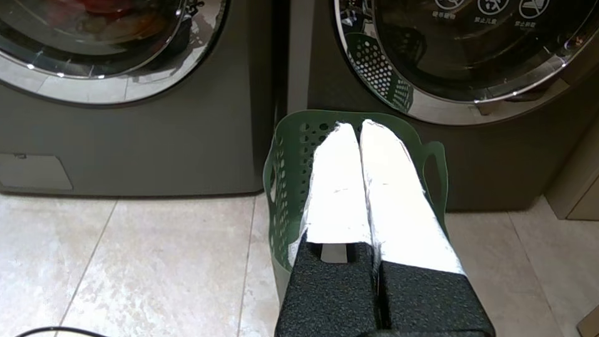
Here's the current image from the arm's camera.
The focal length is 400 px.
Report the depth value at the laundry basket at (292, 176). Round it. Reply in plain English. The laundry basket at (292, 176) lies at roughly 88 cm from the camera.
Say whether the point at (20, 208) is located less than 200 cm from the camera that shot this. yes
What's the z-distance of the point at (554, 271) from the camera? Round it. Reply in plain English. The point at (554, 271) has a depth from the camera of 95 cm.
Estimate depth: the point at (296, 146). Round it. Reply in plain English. The depth of the point at (296, 146) is 84 cm.
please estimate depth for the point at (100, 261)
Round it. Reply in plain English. The photo places the point at (100, 261) at a depth of 92 cm.
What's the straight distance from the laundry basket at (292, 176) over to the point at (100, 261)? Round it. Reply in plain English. The 3D distance between the laundry basket at (292, 176) and the point at (100, 261) comes to 46 cm.
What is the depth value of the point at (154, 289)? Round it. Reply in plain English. The camera sees the point at (154, 289) at a depth of 87 cm.
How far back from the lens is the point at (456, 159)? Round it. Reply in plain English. Judging by eye, the point at (456, 159) is 90 cm from the camera.
